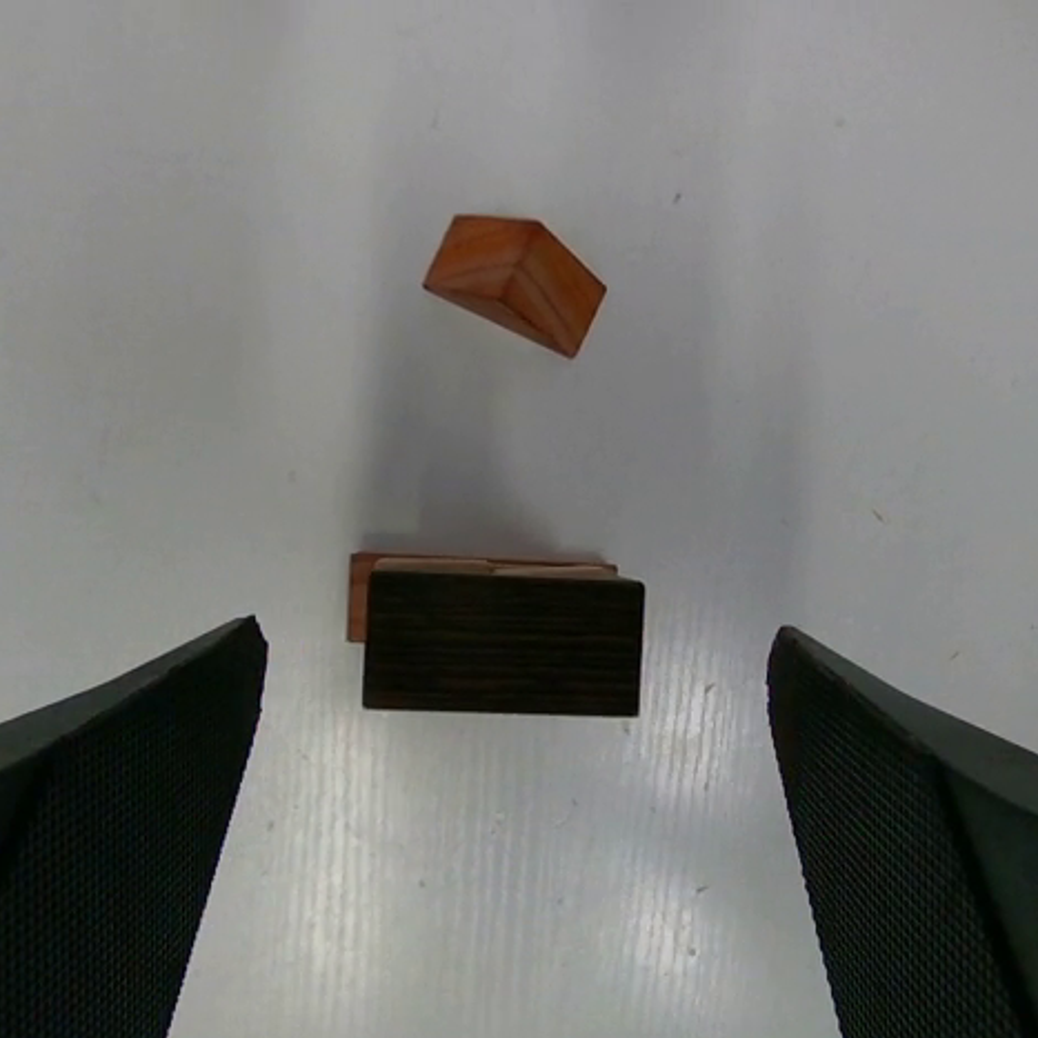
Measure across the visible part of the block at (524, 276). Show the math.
Actual size ≈ 6.0 cm
Edges: (442, 237), (597, 311)
Apparent size = √((597 − 442)² + (311 − 237)²) = 172 px
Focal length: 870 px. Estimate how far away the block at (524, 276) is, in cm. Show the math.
Distance from the camera = focal length × actual size / apparent size = 870 × 6.0 / 172 = 30.3 cm
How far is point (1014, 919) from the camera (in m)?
0.069
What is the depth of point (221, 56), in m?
0.300
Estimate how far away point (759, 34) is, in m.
0.317
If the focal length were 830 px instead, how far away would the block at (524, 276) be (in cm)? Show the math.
Distance from the camera = focal length × actual size / apparent size = 830 × 6.0 / 172 = 29.0 cm
